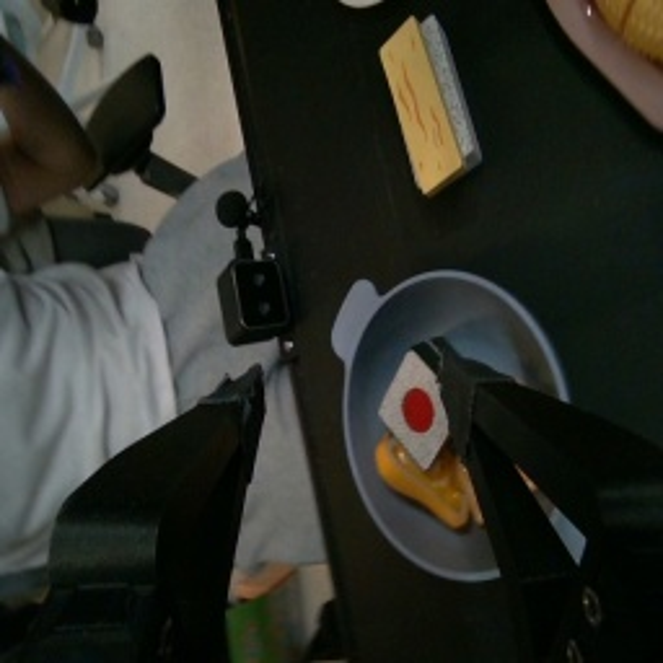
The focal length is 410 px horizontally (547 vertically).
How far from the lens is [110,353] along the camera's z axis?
411 millimetres

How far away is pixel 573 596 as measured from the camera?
79 mm

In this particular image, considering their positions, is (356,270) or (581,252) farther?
(356,270)

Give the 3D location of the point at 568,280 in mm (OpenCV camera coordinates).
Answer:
(128, -21, 218)

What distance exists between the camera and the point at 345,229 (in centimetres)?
29.8

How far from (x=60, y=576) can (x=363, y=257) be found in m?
0.24

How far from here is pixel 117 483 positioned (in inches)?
3.11

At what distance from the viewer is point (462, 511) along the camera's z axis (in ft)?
0.69

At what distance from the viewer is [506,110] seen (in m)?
0.24

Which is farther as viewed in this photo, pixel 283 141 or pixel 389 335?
pixel 283 141

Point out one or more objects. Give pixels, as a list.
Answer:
- grey bowl (516, 325)
- white card (418, 407)

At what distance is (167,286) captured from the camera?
437 millimetres

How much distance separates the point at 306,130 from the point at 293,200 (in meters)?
0.04

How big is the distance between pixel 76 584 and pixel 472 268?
22.8 cm

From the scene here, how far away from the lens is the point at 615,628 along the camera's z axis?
0.07 m

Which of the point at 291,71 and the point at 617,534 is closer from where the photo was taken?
the point at 617,534

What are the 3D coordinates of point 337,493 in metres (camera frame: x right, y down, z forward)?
(0.005, 0.085, 0.289)

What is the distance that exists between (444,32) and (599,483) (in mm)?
257
